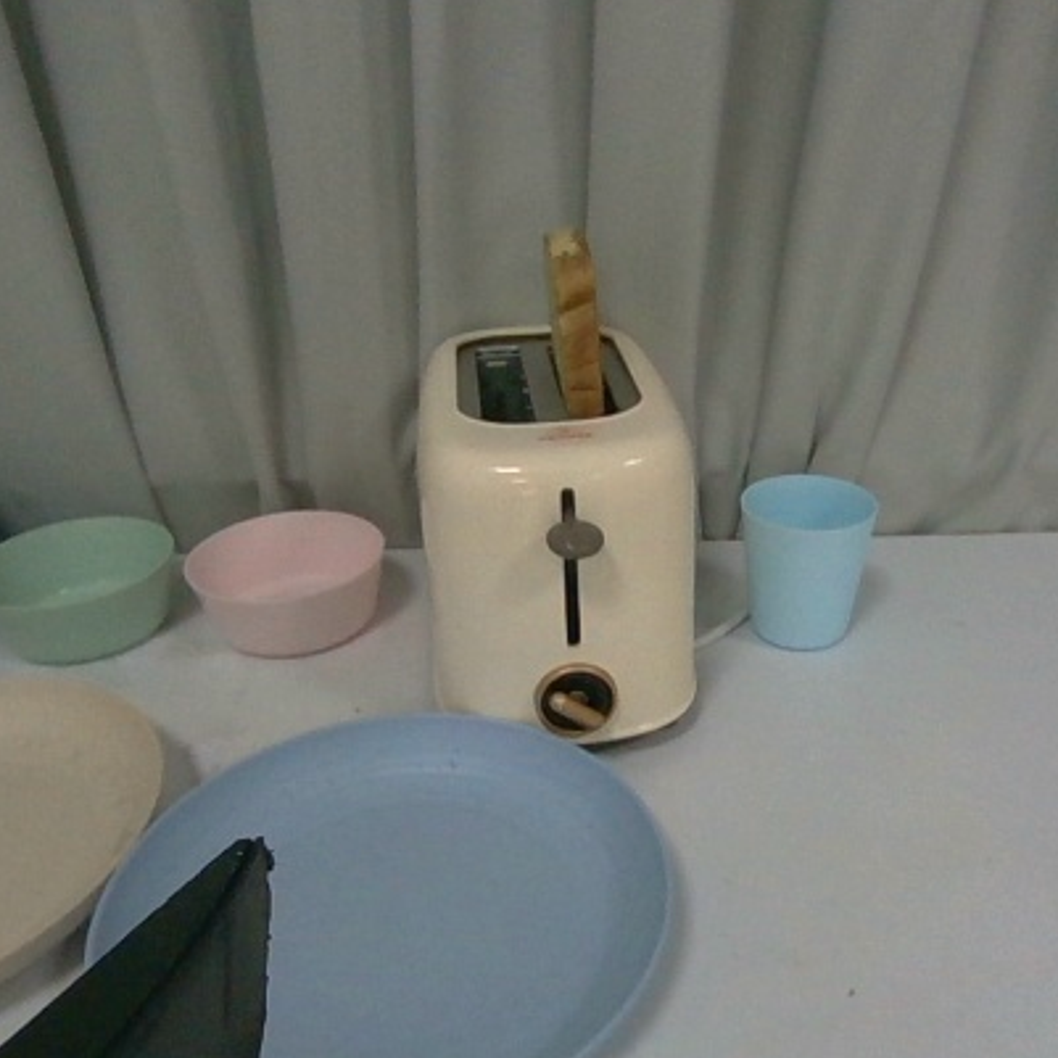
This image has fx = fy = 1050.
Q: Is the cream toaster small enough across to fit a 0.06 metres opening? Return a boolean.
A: false
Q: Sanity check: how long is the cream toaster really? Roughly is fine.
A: Roughly 0.19 metres.
